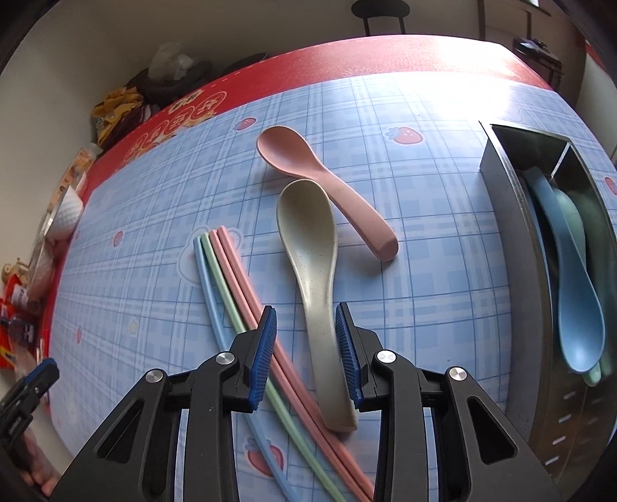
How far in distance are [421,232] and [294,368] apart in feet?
0.355

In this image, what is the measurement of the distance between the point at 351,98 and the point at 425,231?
17.2 cm

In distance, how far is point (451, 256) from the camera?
12.0cm

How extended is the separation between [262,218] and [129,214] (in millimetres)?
231

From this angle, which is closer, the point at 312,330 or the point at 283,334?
the point at 312,330

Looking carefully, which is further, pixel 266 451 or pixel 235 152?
pixel 235 152

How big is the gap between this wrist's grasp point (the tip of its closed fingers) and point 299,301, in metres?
0.015

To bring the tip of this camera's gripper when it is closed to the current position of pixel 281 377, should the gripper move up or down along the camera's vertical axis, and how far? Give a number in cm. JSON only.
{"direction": "down", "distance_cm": 2.9}

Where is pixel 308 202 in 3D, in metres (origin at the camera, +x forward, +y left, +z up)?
(0.142, -0.002, 0.033)

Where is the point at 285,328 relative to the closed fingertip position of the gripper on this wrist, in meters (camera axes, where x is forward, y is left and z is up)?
(0.006, 0.012, -0.005)

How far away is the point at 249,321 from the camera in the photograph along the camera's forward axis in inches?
5.41

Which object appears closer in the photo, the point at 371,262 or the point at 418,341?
the point at 418,341

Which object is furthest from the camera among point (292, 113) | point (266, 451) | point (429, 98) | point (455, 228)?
point (292, 113)

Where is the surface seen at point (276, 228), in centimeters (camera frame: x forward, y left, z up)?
(16.6, 1.9, 2.0)

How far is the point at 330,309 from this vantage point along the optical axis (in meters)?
0.114

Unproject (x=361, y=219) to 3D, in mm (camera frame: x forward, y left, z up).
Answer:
(129, -32, 21)

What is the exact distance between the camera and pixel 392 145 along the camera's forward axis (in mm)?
165

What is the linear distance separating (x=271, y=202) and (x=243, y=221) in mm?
26

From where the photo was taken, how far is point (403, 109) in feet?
0.588

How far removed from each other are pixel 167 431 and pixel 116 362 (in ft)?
0.648

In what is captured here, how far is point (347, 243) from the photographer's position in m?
0.144

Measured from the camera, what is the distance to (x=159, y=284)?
0.185 metres

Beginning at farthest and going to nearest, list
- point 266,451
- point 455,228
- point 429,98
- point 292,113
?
point 292,113 → point 429,98 → point 455,228 → point 266,451

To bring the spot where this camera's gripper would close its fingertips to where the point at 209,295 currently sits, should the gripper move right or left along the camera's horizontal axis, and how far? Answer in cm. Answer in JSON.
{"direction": "left", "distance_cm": 6.7}

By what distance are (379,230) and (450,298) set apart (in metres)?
0.056

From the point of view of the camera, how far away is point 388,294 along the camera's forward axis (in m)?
0.124

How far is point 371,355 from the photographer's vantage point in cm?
7.8
